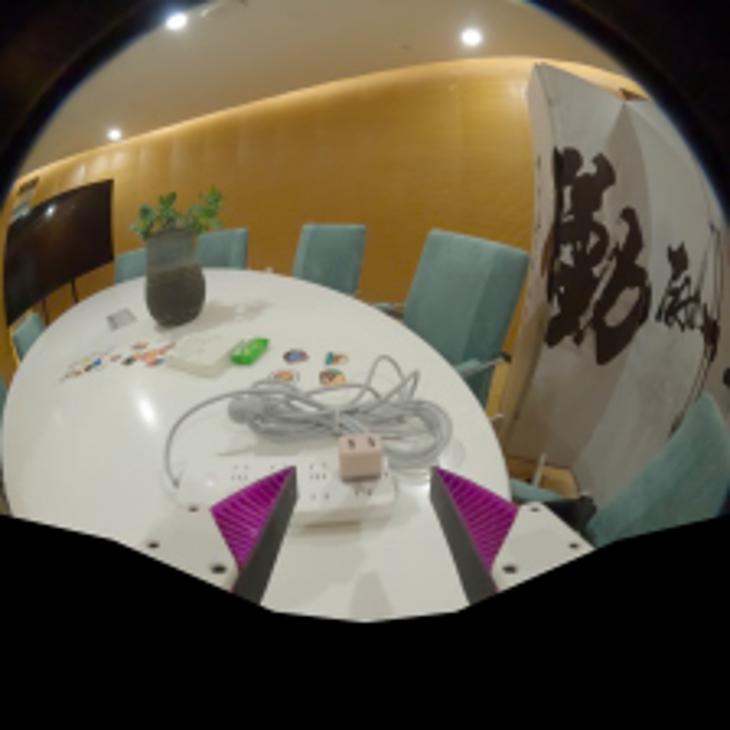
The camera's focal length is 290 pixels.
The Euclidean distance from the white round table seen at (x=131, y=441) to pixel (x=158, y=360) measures 10.7 inches.
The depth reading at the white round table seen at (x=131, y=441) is 12.0 inches.
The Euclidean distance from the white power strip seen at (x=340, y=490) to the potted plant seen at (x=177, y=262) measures 27.8 inches.
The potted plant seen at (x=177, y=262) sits 23.7 inches from the camera.
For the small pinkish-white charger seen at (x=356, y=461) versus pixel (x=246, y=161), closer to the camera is the small pinkish-white charger seen at (x=356, y=461).
